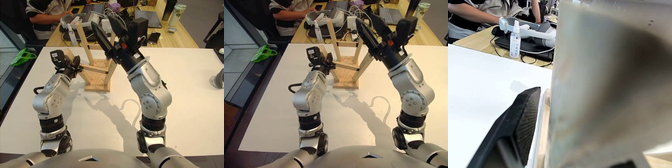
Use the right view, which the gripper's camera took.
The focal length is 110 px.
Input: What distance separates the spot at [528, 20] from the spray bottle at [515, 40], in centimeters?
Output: They're about 80.3 centimeters apart.
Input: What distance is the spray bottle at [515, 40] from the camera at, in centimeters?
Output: 40.8 centimeters, roughly.
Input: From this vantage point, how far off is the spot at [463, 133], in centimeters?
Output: 19.2 centimeters, roughly.
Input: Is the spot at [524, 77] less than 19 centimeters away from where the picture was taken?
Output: No
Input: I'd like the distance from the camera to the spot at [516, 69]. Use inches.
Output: The spot at [516, 69] sits about 15.3 inches away.
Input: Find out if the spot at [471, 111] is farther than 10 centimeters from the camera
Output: Yes
